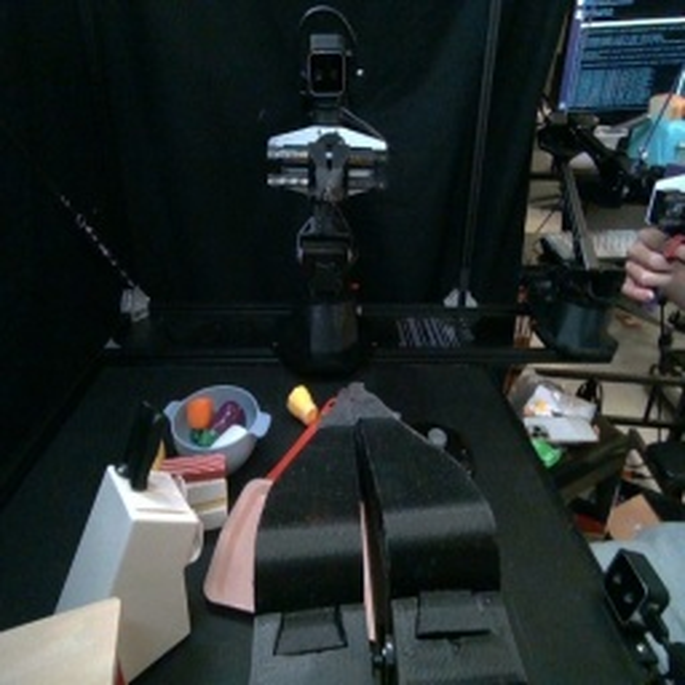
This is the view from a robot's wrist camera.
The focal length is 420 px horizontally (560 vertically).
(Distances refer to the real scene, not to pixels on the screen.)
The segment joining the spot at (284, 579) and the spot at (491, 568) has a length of 3 centimeters.
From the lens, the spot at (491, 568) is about 7 centimeters away.
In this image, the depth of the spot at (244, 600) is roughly 7 centimeters.
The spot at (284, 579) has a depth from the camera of 7 centimeters.
